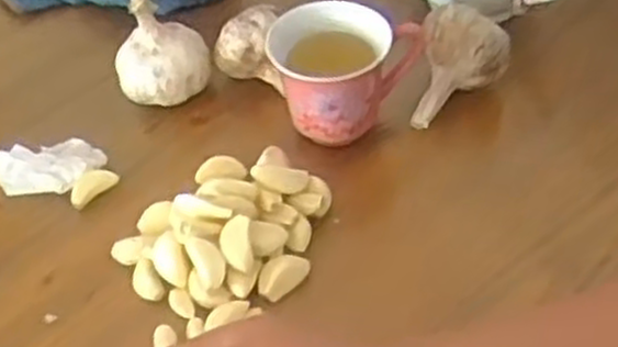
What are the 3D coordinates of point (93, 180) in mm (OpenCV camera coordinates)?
(-130, 4, 540)

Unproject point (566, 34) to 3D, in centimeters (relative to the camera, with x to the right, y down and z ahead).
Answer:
(18.0, -9.7, 61.5)

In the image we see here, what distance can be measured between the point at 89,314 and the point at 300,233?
126 mm

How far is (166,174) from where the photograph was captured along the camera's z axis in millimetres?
552

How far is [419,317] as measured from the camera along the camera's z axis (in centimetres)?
47.1

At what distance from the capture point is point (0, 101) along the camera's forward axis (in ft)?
2.039

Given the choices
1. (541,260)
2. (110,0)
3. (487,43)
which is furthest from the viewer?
(110,0)

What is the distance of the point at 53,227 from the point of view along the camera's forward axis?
0.531 m

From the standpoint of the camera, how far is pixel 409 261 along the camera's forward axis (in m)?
0.498

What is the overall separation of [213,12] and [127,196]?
19.6 centimetres

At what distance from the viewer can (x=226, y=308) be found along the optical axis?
47.0cm

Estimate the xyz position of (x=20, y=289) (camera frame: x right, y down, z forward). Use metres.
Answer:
(-0.165, 0.066, 0.507)

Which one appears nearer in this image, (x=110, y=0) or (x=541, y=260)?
(x=541, y=260)

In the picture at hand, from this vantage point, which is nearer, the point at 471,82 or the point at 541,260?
the point at 541,260

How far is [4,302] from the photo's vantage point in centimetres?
50.0

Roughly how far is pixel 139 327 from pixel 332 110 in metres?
0.165

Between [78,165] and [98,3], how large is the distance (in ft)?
0.552

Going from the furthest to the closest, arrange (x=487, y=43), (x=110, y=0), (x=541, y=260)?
(x=110, y=0), (x=487, y=43), (x=541, y=260)

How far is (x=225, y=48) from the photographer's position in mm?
572

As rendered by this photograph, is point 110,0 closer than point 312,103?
No

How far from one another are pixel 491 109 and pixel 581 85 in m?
0.067

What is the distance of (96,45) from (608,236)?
382 millimetres

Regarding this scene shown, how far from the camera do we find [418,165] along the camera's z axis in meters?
0.542
